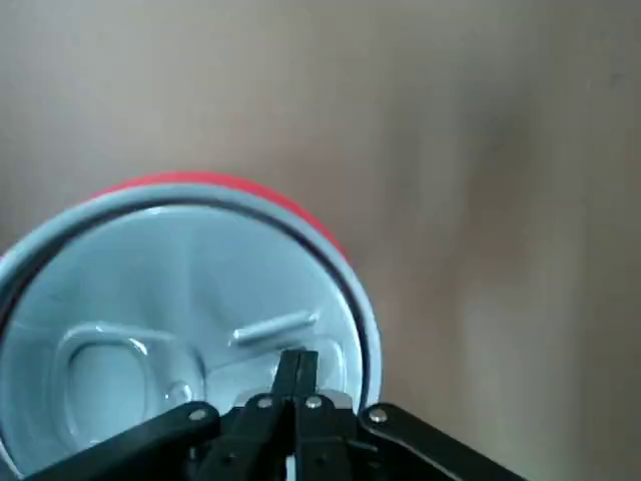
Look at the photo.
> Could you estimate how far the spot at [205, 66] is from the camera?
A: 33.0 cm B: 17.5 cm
A
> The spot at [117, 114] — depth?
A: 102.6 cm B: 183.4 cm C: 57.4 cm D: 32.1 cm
D
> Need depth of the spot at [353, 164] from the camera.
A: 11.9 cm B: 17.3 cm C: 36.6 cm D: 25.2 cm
C
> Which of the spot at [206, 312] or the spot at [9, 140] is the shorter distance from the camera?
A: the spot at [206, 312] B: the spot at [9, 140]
A
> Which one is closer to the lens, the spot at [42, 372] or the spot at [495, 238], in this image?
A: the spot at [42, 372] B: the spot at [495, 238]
A
